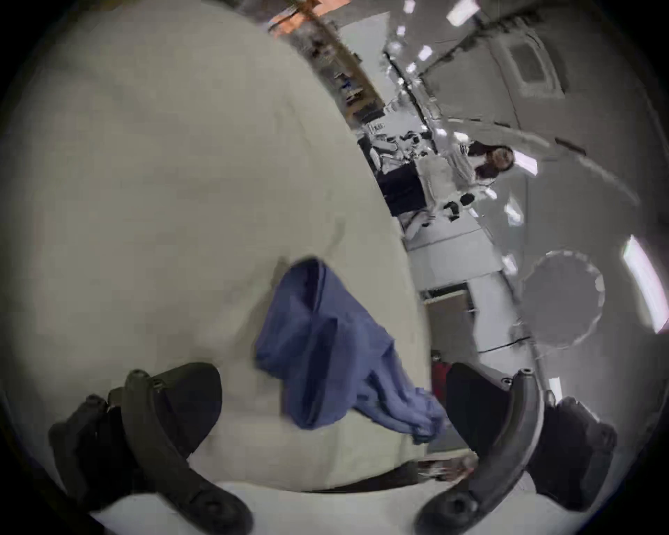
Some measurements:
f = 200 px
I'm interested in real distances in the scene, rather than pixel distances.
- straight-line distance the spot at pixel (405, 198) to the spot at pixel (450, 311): 3.0 feet
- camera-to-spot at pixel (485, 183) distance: 3.6 feet
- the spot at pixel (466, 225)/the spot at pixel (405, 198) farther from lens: the spot at pixel (466, 225)
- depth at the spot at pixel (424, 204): 4.5 feet
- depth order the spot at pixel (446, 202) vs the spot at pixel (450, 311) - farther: the spot at pixel (446, 202)
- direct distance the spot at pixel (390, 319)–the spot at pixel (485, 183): 4.6 feet
